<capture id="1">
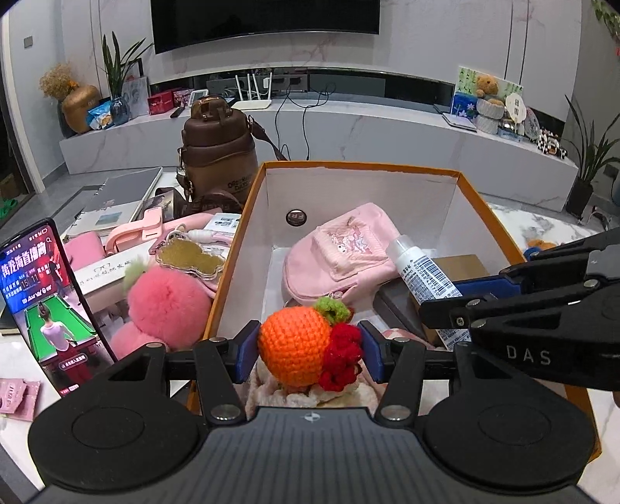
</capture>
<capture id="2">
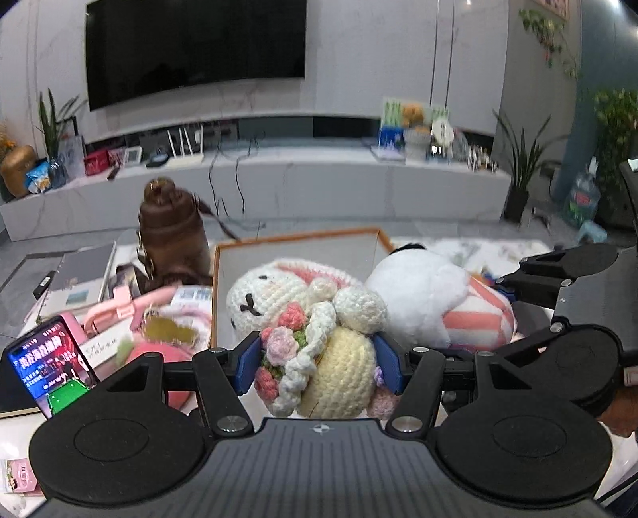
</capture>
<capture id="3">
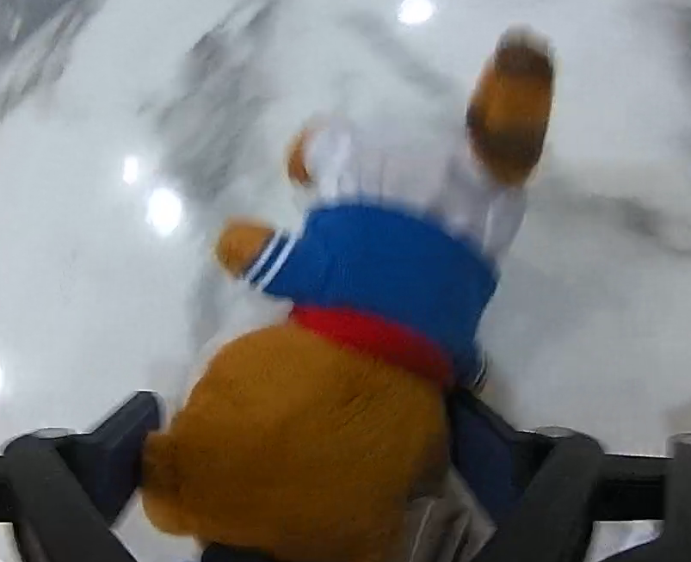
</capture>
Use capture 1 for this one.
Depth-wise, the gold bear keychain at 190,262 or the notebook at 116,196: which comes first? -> gold bear keychain
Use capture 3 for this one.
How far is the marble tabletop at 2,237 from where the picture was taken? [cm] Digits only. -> 19.6
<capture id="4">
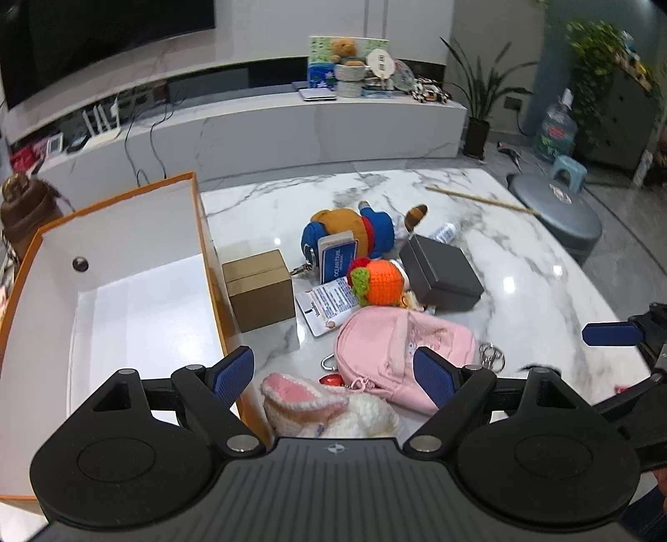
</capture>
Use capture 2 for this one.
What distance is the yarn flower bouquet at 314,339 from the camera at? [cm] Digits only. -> 12.0
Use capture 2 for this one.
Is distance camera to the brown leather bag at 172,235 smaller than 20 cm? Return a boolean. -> false
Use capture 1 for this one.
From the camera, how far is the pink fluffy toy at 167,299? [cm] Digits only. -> 22.4
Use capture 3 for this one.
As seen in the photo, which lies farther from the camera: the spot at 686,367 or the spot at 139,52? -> spot at 139,52
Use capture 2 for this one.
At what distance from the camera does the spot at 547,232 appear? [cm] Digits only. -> 153.6
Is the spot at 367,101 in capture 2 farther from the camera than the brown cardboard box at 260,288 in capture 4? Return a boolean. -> true
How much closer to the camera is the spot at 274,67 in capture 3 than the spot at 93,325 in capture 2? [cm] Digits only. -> 13.1
